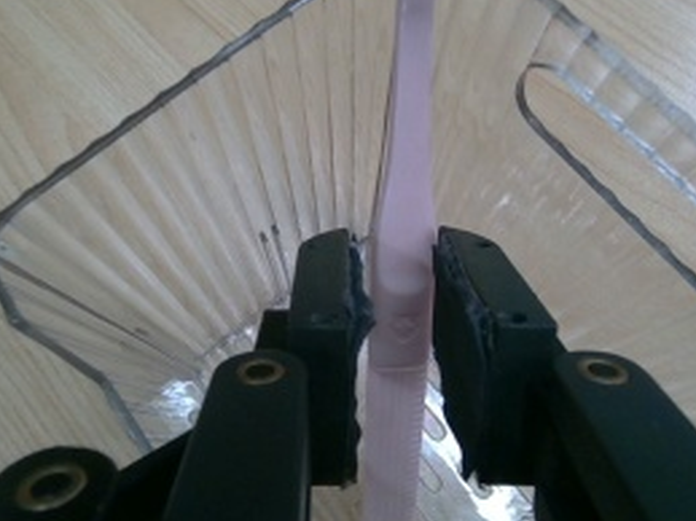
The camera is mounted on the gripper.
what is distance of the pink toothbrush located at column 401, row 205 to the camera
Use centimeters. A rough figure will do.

Estimated at 9 cm.

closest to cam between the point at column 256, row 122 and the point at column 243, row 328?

The closer one is the point at column 256, row 122.

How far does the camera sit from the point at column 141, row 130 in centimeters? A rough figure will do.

The depth is 9 cm.

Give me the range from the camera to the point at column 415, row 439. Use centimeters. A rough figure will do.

It's roughly 10 cm from the lens.

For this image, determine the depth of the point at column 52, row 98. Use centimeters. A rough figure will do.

Somewhere near 21 cm.

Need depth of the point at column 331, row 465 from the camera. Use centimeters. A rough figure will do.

8 cm from the camera.

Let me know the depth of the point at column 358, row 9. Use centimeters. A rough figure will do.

The depth is 10 cm.

